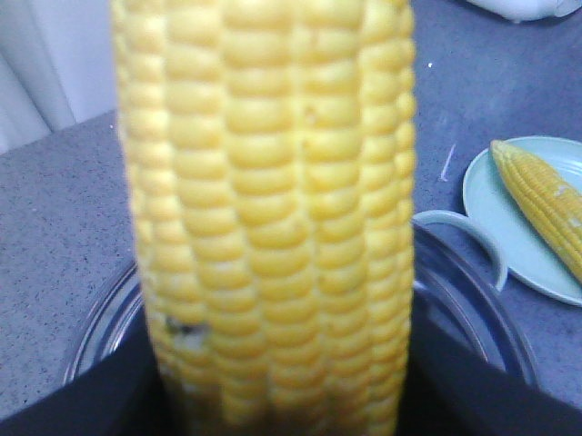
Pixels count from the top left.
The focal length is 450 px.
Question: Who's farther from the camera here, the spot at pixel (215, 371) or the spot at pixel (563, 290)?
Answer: spot at pixel (563, 290)

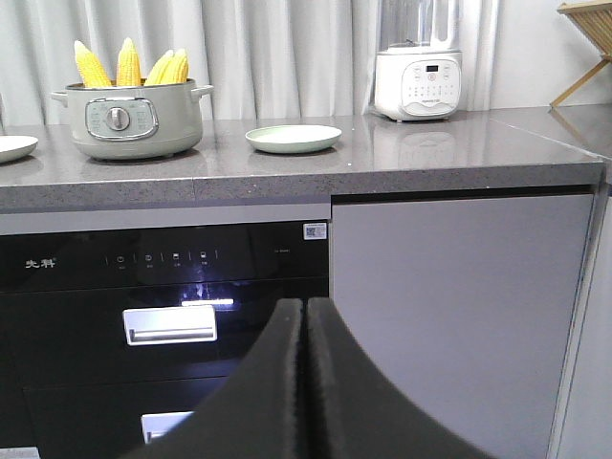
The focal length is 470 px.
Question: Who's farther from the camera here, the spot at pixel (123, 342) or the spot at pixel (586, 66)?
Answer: spot at pixel (586, 66)

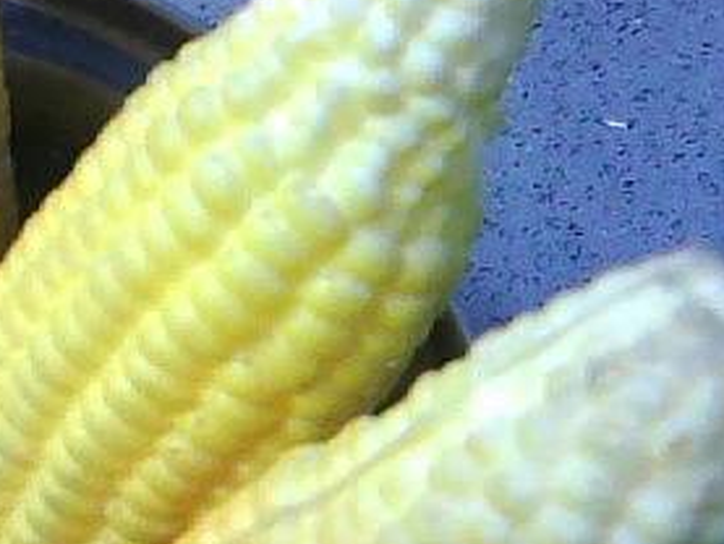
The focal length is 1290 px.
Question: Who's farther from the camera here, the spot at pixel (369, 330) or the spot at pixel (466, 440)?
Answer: spot at pixel (369, 330)

